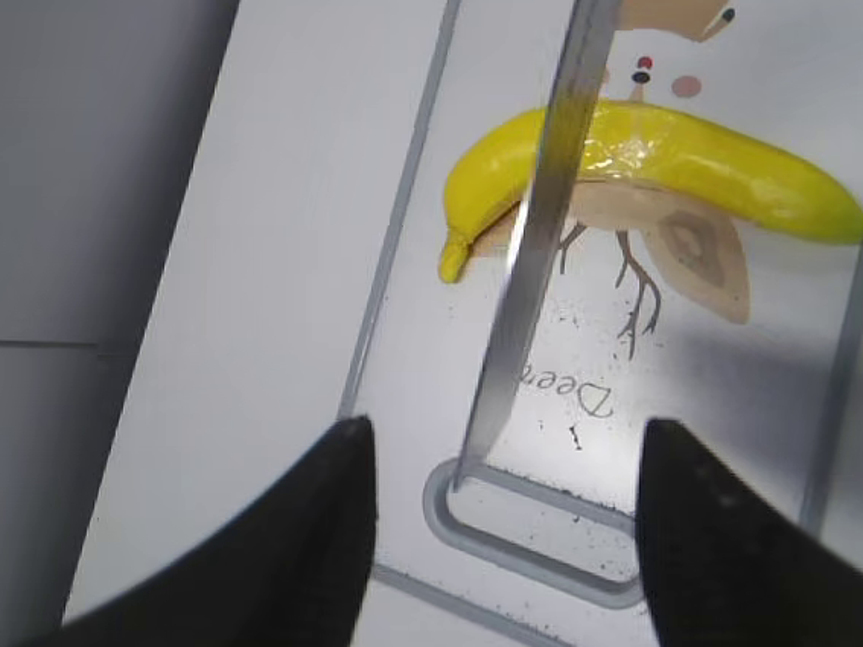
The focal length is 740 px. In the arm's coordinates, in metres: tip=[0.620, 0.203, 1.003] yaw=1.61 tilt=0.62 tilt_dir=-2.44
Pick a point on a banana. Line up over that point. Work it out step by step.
Banana: pixel (656, 177)
Spot straight below the gripper: (707, 411)
Error right in the image ≈ -0.012 m
Error up in the image ≈ 0.096 m
Image right, in the arm's axes = (cos(yaw), sin(yaw)) = (cos(1.61), sin(1.61)) = (-0.039, 0.999)
Image up, in the arm's axes = (-sin(yaw), cos(yaw)) = (-0.999, -0.039)
Move = error right × image right + error up × image up = -0.012 × (-0.039, 0.999) + 0.096 × (-0.999, -0.039) = (-0.095, -0.016) m
New position = tip + move = (0.620, 0.203) + (-0.095, -0.016) = (0.525, 0.187) m
Distance to move = √((-0.095)² + (-0.016)²) = 0.096 m
Lined up to begin with (within 0.02 m)? 0.096 ≥ 0.02, so no
